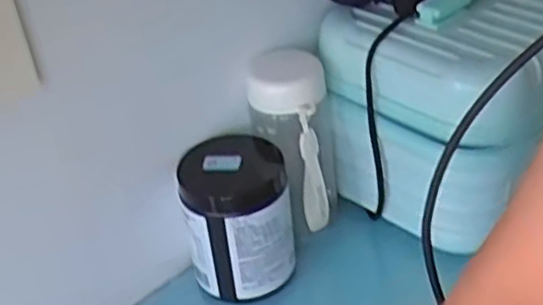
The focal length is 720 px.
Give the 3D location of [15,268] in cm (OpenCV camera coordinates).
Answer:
(-20.1, 9.1, 56.9)

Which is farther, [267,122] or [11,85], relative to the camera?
[267,122]

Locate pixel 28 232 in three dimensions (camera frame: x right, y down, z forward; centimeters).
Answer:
(-18.8, 6.2, 56.3)

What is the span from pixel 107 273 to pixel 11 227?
104 millimetres

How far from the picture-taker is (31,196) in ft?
1.79

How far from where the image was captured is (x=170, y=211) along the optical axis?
0.64 meters

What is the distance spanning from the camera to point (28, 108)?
49.3 centimetres

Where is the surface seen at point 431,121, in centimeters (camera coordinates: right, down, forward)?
(12.6, -2.4, 56.8)

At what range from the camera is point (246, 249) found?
58.0cm

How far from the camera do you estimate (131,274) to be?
2.106ft

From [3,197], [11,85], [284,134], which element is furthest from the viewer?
[284,134]

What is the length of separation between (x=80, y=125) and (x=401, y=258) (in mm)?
316

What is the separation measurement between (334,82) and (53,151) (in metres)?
0.23

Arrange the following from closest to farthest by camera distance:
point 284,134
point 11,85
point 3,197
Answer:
1. point 11,85
2. point 3,197
3. point 284,134

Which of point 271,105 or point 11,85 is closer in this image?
point 11,85

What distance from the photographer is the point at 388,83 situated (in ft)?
1.87

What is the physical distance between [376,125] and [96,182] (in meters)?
0.23

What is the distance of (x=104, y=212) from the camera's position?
604 mm

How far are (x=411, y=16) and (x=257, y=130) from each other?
158mm

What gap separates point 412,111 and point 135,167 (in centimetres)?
23.2

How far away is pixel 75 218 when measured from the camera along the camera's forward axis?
1.909 ft

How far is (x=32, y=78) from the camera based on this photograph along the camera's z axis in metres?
0.48

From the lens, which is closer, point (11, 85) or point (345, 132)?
point (11, 85)
